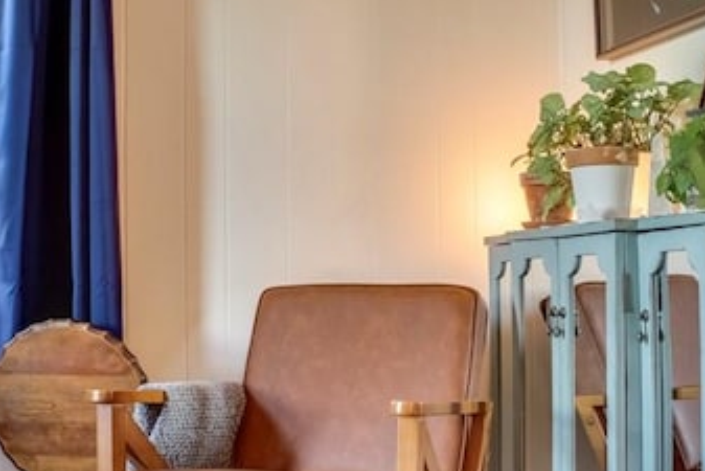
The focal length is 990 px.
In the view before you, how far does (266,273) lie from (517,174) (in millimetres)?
788

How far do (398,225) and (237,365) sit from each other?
59cm

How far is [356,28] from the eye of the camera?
9.22 feet

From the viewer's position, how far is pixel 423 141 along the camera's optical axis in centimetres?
284

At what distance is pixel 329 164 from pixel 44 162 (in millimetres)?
744

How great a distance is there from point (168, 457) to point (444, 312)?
0.72 metres

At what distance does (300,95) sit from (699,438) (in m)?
1.45

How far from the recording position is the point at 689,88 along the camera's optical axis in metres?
2.16

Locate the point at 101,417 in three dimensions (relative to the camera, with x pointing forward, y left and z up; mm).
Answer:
(2078, 513, -373)

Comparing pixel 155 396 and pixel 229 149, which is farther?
pixel 229 149

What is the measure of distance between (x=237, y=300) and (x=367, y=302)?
412mm

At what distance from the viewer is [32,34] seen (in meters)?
2.49

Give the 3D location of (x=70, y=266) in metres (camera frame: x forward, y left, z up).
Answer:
(2.56, 0.71, -0.08)

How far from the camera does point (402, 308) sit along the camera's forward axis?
245cm

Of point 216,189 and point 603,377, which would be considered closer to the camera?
point 603,377

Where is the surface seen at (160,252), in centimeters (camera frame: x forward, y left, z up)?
(267, 51, -4)

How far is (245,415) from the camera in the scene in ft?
8.13

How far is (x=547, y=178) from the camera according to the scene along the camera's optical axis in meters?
2.51

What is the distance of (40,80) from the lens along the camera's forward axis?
8.23 feet

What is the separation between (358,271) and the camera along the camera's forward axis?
279 centimetres
